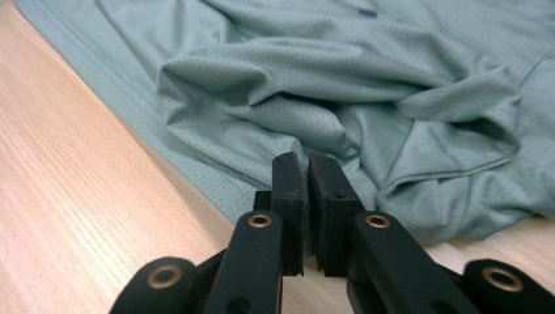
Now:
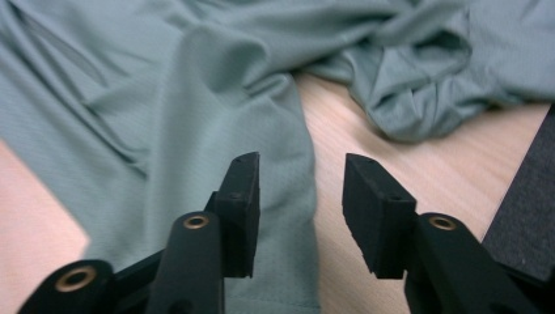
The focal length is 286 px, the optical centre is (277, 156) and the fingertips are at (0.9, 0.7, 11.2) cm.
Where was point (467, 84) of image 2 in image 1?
[510, 185]
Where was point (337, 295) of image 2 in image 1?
out of view
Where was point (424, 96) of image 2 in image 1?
[454, 192]
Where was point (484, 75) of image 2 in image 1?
[534, 180]
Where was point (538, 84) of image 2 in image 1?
out of view
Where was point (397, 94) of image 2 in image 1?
[419, 183]
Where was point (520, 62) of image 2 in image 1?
out of view
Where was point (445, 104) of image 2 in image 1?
[478, 206]
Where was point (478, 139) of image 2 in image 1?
[517, 249]
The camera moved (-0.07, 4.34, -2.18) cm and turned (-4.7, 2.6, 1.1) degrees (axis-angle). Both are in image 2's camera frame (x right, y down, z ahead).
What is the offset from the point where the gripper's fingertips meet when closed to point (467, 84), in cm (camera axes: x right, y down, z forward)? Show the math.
Match in image 1: (510, 185)
Lens distortion: small
Corrected for the turn = (510, 185) rotated by (4.7, -2.6, -1.1) degrees = (489, 157)
Parallax in y = 157 - 84 = 73 px
Pixels from centre = 157 - 156 = 1 px
Depth = (focal length · move down - pixels from centre · move ahead) / parallax = (286 · 4.34 - 1 · (-2.18)) / 73 = (1241.24 - (-2.18)) / 73 = 1243.42 / 73 = 17.0 cm
Right of the camera ≈ 11.5 cm
Down from the camera ≈ -4.4 cm
From the fingertips = (right, down, depth) - fingertips = (11.5, -4.4, 17.0) - (0.9, 0.7, 11.2) = (10.6, -5.1, 5.8) cm
If I closed now, would that point be between the fingertips? no
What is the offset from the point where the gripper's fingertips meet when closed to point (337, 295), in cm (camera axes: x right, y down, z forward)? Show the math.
Match in image 1: out of view, so can't triangulate
Depth by eye ≈ 12.6 cm
Right of the camera = (x - centre x) · depth / focal length = (337 - 277) · 12.6 / 286 = 2.6 cm
Down from the camera = (y - centre y) · depth / focal length = (295 - 156) · 12.6 / 286 = 6.1 cm
From the fingertips = (right, down, depth) - fingertips = (2.6, 6.1, 12.6) - (0.9, 0.7, 11.2) = (1.7, 5.4, 1.4) cm
If I closed now, would that point be between the fingertips? no
